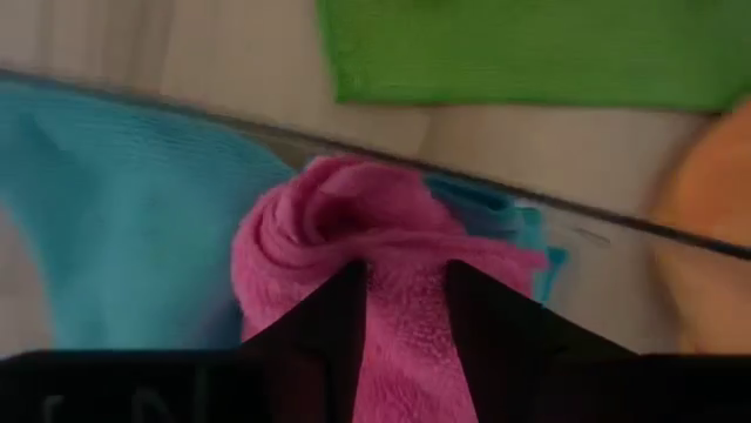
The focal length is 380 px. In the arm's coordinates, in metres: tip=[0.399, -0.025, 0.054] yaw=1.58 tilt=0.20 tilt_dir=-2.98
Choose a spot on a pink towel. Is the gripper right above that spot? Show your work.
Pink towel: at (405, 353)
Spot straight below the gripper: (411, 271)
Error right in the image: about -0.001 m
Error up in the image: about -0.028 m
Image right, in the arm's axes = (cos(yaw), sin(yaw)) = (cos(1.58), sin(1.58)) = (-0.009, 1.000)
Image up, in the arm's axes = (-sin(yaw), cos(yaw)) = (-1.000, -0.009)
Move = error right * image right + error up * image up = -0.001 * (-0.009, 1.000) + (-0.028) * (-1.000, -0.009) = (0.028, -0.001) m
Target = tip + move = (0.399, -0.025) + (0.028, -0.001) = (0.427, -0.026) m
Distance to move = sqrt(0.028^2 + (-0.001)^2) = 0.028 m
Lined up (within 0.02 m)? 0.028 >= 0.02, so no
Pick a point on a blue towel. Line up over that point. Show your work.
Blue towel: at (117, 200)
Spot straight below the gripper: (411, 271)
Error right in the image: about -0.121 m
Error up in the image: about 0.019 m
Image right, in the arm's axes = (cos(yaw), sin(yaw)) = (cos(1.58), sin(1.58)) = (-0.009, 1.000)
Image up, in the arm's axes = (-sin(yaw), cos(yaw)) = (-1.000, -0.009)
Move = error right * image right + error up * image up = -0.121 * (-0.009, 1.000) + 0.019 * (-1.000, -0.009) = (-0.018, -0.121) m
Target = tip + move = (0.399, -0.025) + (-0.018, -0.121) = (0.381, -0.146) m
Distance to move = sqrt((-0.018)^2 + (-0.121)^2) = 0.122 m
Lined up already (within 0.02 m)? 0.122 >= 0.02, so no
